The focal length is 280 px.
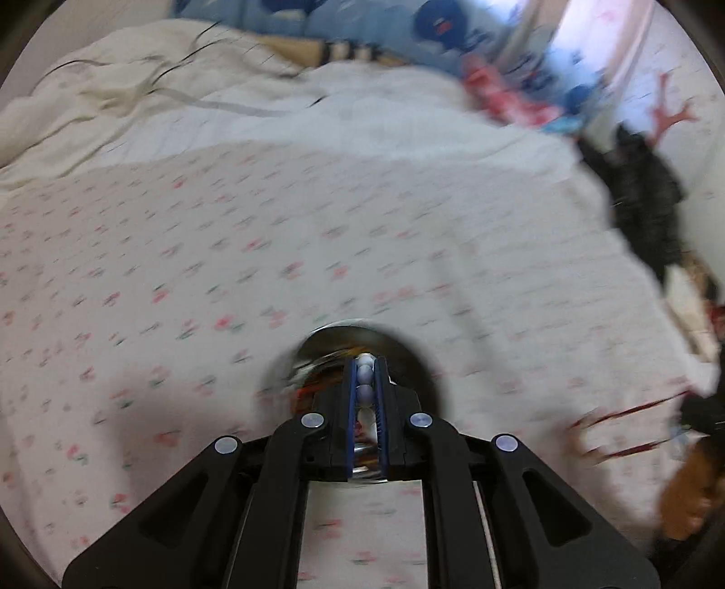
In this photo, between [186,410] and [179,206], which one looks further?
[179,206]

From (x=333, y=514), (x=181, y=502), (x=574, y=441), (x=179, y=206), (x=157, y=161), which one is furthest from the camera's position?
(x=157, y=161)

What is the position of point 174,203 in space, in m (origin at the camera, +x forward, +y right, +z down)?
(0.234, -0.195, -0.096)

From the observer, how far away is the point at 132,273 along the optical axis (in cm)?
17.7

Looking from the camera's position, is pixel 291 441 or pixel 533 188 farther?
pixel 533 188

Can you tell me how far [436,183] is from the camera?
1.165ft

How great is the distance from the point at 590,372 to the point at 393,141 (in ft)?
1.47

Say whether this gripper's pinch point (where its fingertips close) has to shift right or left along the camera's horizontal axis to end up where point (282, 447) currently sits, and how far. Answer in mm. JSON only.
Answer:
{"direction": "left", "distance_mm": 20}

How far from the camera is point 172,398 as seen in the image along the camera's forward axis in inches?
5.39

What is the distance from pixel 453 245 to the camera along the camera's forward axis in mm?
296

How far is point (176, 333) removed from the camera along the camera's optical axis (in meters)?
0.16

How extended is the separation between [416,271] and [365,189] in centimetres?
12.3

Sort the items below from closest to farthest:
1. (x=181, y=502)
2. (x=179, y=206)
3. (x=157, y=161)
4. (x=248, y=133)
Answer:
1. (x=181, y=502)
2. (x=179, y=206)
3. (x=157, y=161)
4. (x=248, y=133)

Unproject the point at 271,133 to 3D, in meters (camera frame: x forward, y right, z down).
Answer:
(0.336, -0.127, -0.230)

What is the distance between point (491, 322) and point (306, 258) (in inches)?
7.15

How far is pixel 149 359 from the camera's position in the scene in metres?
0.14

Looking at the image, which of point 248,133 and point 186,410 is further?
point 248,133

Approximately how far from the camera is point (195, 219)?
0.750 feet

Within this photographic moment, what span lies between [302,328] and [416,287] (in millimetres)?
115

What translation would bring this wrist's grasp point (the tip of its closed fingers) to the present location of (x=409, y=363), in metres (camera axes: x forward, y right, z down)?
(0.037, 0.031, 0.007)

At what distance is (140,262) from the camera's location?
0.610 ft

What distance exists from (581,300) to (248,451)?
16.65 inches

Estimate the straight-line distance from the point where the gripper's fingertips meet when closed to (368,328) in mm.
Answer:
42

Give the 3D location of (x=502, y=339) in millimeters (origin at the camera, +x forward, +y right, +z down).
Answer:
(238, 134, 42)

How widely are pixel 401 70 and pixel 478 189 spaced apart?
0.54 m

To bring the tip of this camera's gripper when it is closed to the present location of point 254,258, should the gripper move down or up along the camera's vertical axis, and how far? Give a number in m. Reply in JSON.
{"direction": "up", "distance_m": 0.065}

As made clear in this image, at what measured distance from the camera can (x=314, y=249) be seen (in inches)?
9.65
